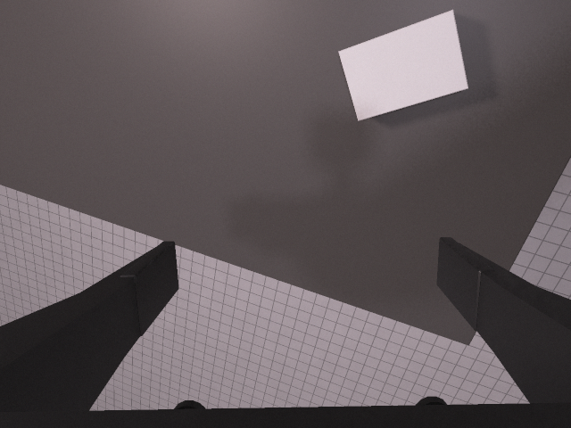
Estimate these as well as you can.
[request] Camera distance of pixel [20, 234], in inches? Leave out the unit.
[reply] 66.8
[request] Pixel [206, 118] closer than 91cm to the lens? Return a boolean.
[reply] True
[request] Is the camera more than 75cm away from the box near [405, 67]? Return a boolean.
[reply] False
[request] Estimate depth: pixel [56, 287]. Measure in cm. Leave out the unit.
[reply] 176.6
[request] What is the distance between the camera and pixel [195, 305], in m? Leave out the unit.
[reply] 1.565
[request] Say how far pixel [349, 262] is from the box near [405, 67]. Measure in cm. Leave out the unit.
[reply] 25.0
